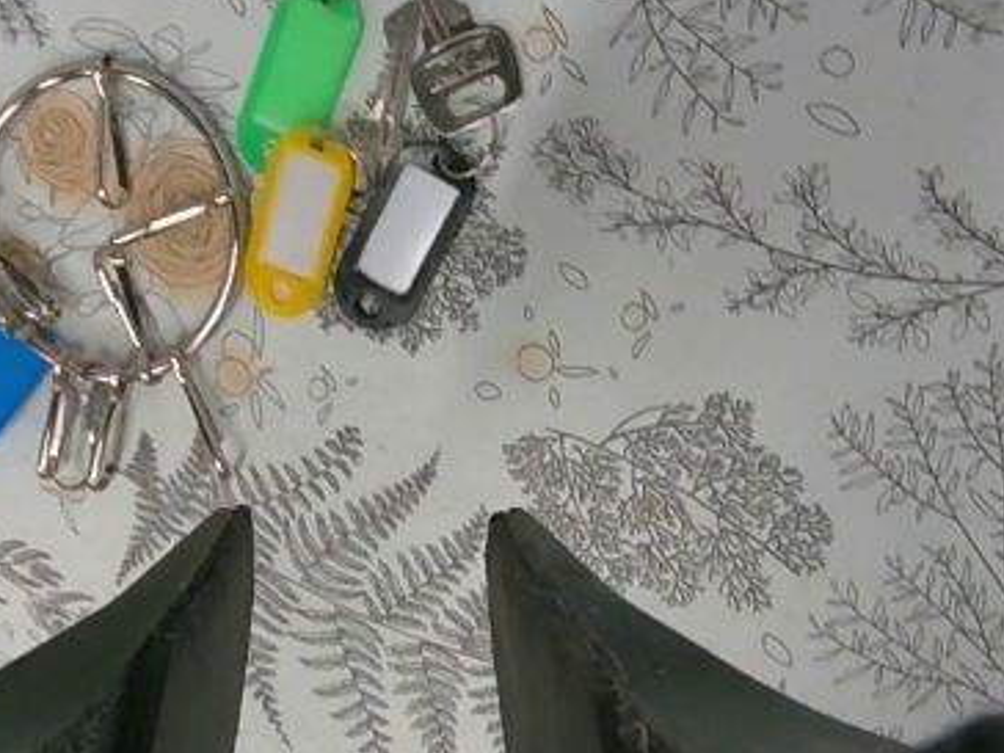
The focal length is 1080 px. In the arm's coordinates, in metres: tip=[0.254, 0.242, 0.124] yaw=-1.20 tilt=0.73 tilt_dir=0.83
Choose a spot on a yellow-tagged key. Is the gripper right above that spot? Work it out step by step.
Yellow-tagged key: at (296, 233)
Spot straight below the gripper: (559, 368)
Error right in the picture ≈ -0.064 m
Error up in the picture ≈ 0.030 m
Picture right, in the arm's axes = (cos(yaw), sin(yaw)) = (cos(-1.20), sin(-1.20)) = (0.362, -0.932)
Picture up, in the arm's axes = (-sin(yaw), cos(yaw)) = (0.932, 0.362)
Move = error right × picture right + error up × picture up = -0.064 × (0.362, -0.932) + 0.030 × (0.932, 0.362) = (0.005, 0.071) m
Goal = tip + move = (0.254, 0.242) + (0.005, 0.071) = (0.259, 0.313) m
Length of the move = √(0.005² + 0.071²) = 0.071 m
Lined up (within 0.02 m)? 0.071 ≥ 0.02, so no
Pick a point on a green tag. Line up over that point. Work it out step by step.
Green tag: at (302, 64)
Spot straight below the gripper: (559, 368)
Error right in the picture ≈ -0.063 m
Error up in the picture ≈ 0.071 m
Picture right, in the arm's axes = (cos(yaw), sin(yaw)) = (cos(-1.20), sin(-1.20)) = (0.362, -0.932)
Picture up, in the arm's axes = (-sin(yaw), cos(yaw)) = (0.932, 0.362)
Move = error right × picture right + error up × picture up = -0.063 × (0.362, -0.932) + 0.071 × (0.932, 0.362) = (0.043, 0.084) m
Goal = tip + move = (0.254, 0.242) + (0.043, 0.084) = (0.297, 0.326) m
Length of the move = √(0.043² + 0.084²) = 0.094 m
Lined up already (within 0.02 m)? 0.094 ≥ 0.02, so no
